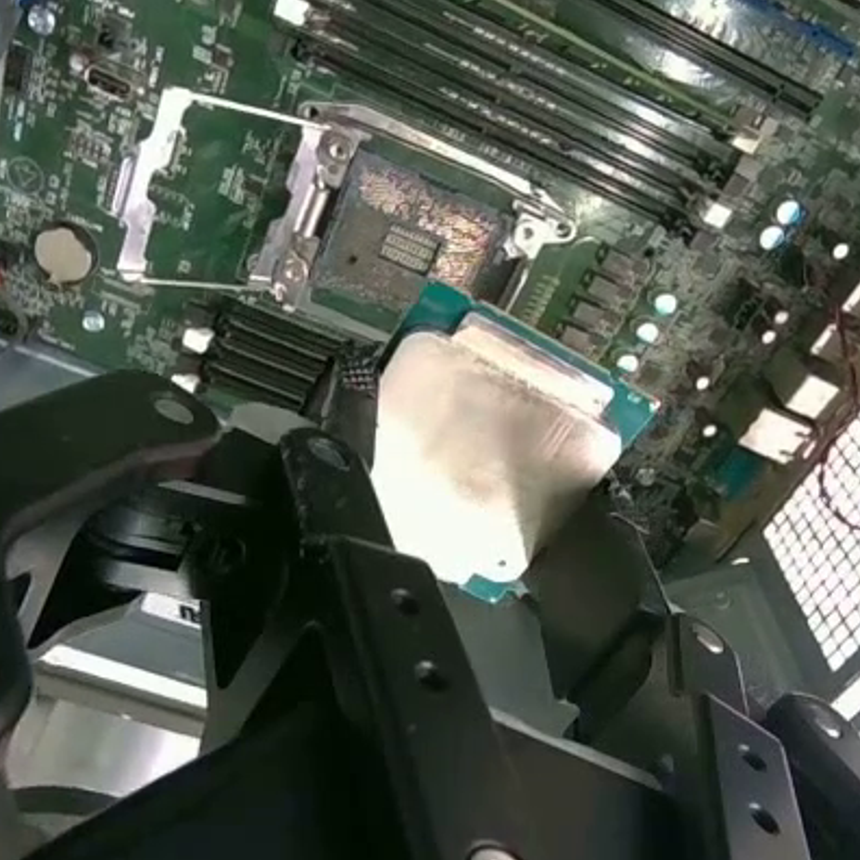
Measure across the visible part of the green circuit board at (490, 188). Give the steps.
Physical span ≈ 29.0 cm
Endpoints: (21, 36), (835, 300)
Span in the image = √((835 − 21)² + (300 − 36)²) = 856 px
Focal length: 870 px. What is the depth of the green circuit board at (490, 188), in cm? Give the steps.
Depth = focal length × physical span / span in the image = 870 × 29.0 / 856 = 29.5 cm
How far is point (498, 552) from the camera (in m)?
0.158
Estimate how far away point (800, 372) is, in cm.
30.8
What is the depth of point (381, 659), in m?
0.077
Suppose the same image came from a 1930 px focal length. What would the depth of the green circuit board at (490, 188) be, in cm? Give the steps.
Depth = focal length × physical span / span in the image = 1930 × 29.0 / 856 = 65.4 cm
